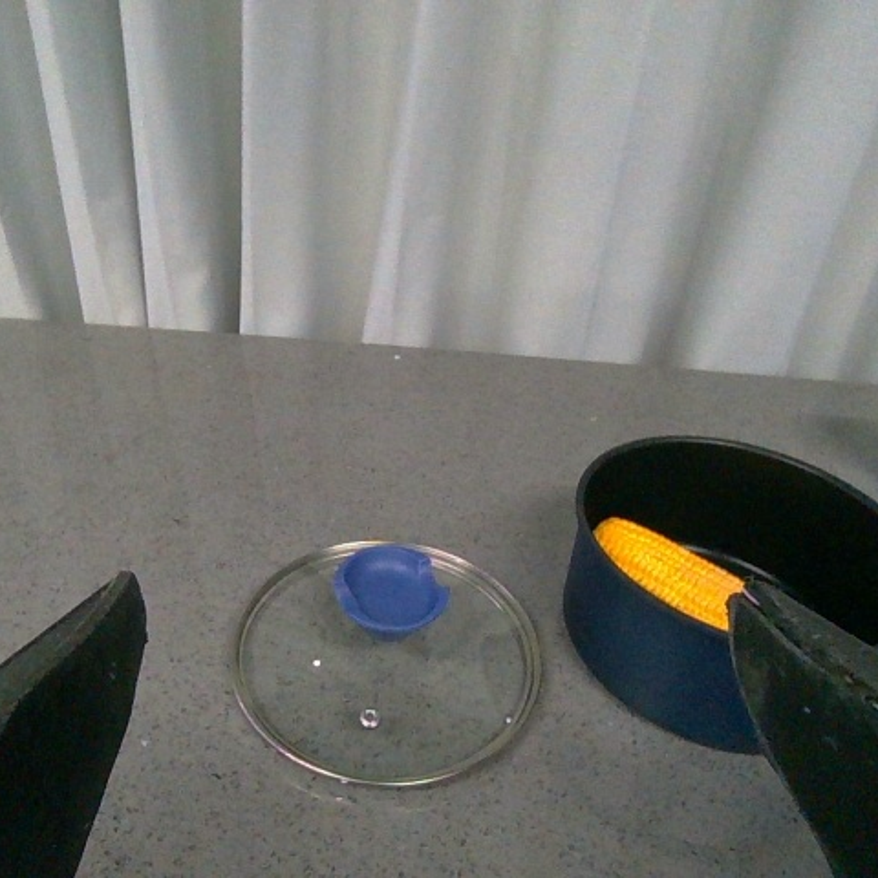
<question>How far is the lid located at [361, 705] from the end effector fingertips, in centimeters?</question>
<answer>29.4</answer>
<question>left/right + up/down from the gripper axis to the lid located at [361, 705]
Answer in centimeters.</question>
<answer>0.9 left / 23.1 down</answer>
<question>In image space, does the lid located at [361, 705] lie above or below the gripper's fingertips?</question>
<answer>below</answer>
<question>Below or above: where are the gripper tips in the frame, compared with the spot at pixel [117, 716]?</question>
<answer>above</answer>
